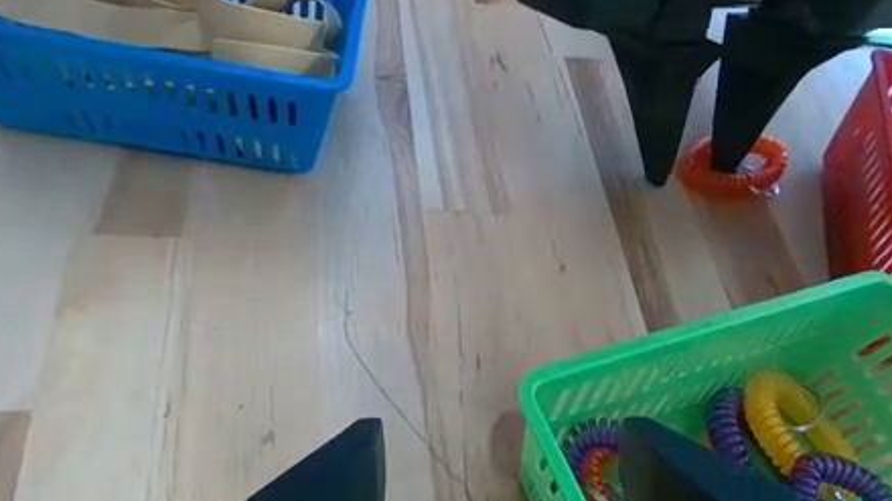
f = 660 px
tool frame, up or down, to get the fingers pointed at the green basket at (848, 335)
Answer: Move down.
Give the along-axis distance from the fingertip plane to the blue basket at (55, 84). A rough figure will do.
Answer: The blue basket at (55, 84): 0.15 meters.
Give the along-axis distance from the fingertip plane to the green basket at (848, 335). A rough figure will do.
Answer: The green basket at (848, 335): 0.13 meters.
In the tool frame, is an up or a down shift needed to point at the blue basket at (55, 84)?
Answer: Move up.
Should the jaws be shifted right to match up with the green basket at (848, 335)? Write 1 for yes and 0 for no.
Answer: 1
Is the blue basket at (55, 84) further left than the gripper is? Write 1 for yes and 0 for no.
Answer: 1
